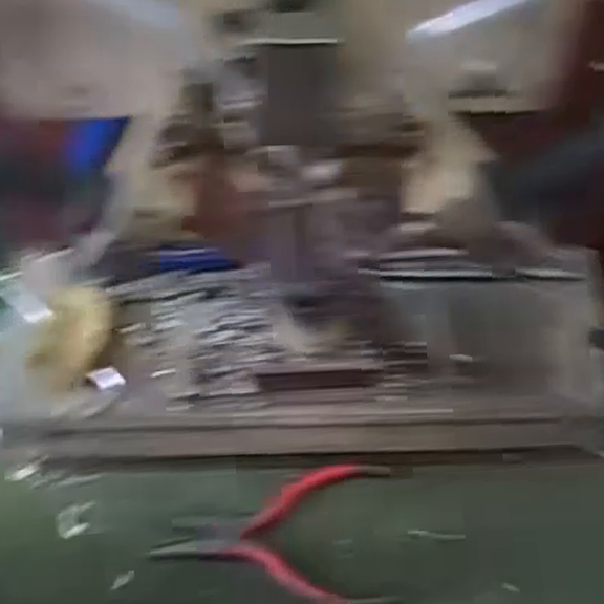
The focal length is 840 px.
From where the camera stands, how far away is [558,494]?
2.059 feet

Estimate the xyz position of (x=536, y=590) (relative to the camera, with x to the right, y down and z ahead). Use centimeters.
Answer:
(18.4, 22.6, 64.2)

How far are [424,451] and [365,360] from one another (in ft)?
0.262

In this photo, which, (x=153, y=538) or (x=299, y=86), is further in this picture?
(x=153, y=538)

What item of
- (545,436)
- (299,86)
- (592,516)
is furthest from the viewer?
(592,516)

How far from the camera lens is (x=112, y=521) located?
42.8 cm

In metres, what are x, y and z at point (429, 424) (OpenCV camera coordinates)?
(0.063, 0.061, 0.411)

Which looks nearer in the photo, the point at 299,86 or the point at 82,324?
the point at 299,86

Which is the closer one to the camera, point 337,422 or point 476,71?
point 476,71

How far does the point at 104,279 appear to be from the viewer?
0.322 m

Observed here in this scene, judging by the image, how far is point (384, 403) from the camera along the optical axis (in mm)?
407

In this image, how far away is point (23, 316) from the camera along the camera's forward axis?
424 mm

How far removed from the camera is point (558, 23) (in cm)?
25.6

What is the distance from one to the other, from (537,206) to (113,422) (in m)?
0.230

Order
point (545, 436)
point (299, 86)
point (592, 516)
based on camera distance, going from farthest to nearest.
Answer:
point (592, 516)
point (545, 436)
point (299, 86)

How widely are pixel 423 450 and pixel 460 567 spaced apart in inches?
2.54

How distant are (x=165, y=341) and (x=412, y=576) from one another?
0.174m

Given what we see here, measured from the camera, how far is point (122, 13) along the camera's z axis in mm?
219

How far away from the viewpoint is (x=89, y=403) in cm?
39.8

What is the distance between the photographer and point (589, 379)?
1.278 ft

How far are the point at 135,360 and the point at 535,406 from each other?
0.635 ft

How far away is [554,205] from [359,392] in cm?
13.1

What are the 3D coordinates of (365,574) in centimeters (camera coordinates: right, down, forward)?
(3.3, 14.0, 42.2)
